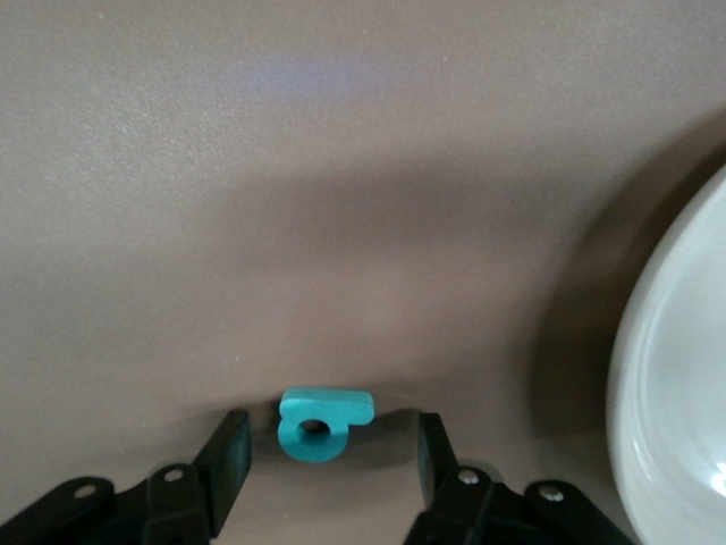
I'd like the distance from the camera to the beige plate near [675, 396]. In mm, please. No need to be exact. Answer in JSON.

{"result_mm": 154}

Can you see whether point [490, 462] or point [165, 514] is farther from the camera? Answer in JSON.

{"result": "point [490, 462]"}

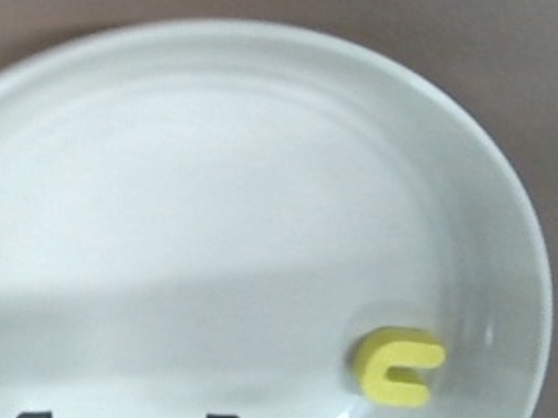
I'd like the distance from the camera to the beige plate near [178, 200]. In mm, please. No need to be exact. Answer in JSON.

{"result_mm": 210}

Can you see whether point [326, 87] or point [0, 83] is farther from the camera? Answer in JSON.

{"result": "point [326, 87]"}

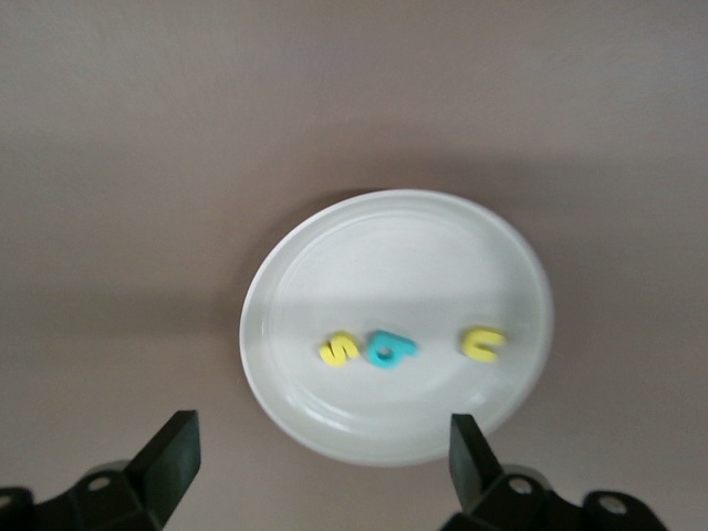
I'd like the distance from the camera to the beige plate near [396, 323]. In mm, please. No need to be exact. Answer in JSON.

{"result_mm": 293}

